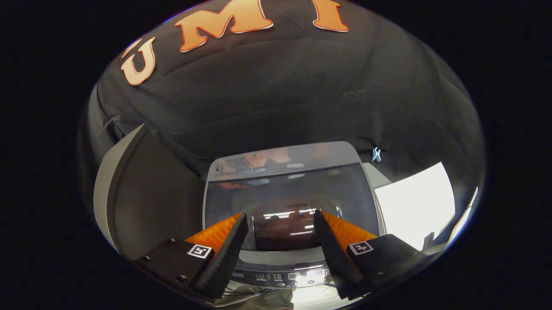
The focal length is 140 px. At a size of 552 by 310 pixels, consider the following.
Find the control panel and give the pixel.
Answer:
[293, 276]

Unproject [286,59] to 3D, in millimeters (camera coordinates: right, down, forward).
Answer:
(24, -436, 394)

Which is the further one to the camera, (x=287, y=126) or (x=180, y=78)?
(x=287, y=126)

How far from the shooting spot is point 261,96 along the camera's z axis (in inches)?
20.94

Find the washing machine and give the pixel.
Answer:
(289,258)

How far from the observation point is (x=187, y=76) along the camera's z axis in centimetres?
37.8

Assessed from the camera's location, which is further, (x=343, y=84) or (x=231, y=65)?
(x=343, y=84)

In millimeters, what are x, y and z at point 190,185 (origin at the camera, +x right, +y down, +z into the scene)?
(-206, 64, 274)

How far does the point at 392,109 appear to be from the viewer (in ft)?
1.980

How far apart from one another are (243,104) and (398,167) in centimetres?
124.2

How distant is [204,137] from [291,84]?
1.825 ft

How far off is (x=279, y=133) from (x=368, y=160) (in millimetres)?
843

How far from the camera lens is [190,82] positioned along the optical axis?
1.339 feet

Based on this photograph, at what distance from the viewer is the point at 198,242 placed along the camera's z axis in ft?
0.256

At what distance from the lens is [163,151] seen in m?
0.213

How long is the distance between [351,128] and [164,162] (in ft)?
2.920

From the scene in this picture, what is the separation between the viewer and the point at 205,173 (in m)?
1.068

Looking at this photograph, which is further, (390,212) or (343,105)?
(343,105)

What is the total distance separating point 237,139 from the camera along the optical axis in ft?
2.464
